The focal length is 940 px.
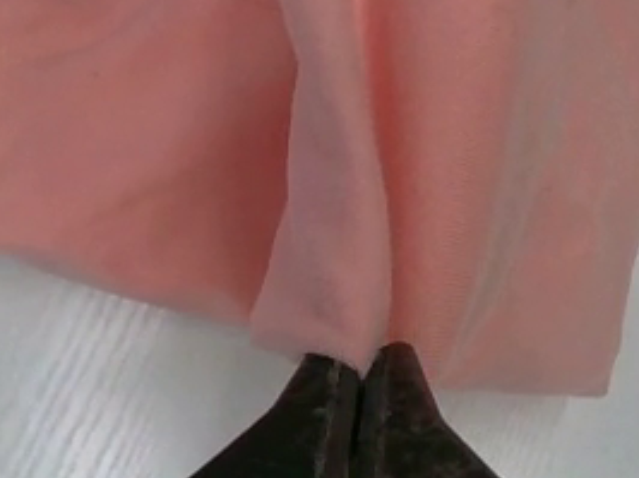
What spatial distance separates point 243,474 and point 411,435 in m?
0.02

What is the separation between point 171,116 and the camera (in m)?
0.27

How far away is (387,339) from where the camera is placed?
0.14m

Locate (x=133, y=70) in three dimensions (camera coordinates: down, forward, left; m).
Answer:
(-0.048, 0.276, 0.053)

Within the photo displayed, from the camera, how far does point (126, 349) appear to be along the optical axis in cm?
29.5

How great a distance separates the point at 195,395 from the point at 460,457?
0.696 feet

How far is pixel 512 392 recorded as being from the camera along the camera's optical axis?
0.31 metres

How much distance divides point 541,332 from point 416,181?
0.15m

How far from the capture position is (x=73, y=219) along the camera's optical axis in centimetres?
27.7

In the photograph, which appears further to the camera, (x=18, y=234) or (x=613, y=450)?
(x=613, y=450)

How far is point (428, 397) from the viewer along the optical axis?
114 millimetres

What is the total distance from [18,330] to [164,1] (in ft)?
0.35

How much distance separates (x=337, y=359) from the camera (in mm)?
131

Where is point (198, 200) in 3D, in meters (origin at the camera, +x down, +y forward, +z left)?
(-0.011, 0.274, 0.034)

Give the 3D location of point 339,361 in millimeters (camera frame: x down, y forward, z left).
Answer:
(17, 129, -3)

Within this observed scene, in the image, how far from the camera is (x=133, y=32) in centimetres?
27.7

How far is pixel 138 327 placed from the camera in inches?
11.64

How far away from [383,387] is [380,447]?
21 mm

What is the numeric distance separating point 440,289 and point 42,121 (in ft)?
0.55
